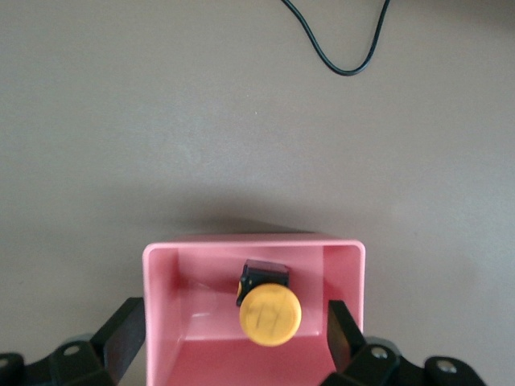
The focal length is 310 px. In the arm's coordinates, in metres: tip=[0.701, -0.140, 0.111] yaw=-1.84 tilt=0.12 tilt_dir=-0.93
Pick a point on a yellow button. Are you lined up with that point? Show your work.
Yellow button: pixel (269, 314)
Spot straight below the gripper: (236, 261)
Offset right in the picture ≈ 0.020 m
Offset up in the picture ≈ -0.015 m
Picture right, in the arm's axes = (cos(yaw), sin(yaw)) = (cos(-1.84), sin(-1.84)) = (-0.266, -0.964)
Picture up, in the arm's axes = (-sin(yaw), cos(yaw)) = (0.964, -0.266)
Move = offset right * picture right + offset up * picture up = 0.020 * (-0.266, -0.964) + (-0.015) * (0.964, -0.266) = (-0.020, -0.015) m
New position = tip + move = (0.701, -0.140) + (-0.020, -0.015) = (0.681, -0.155) m
Distance to move = sqrt((-0.020)^2 + (-0.015)^2) = 0.025 m
Lined up (within 0.02 m)? 0.025 >= 0.02, so no
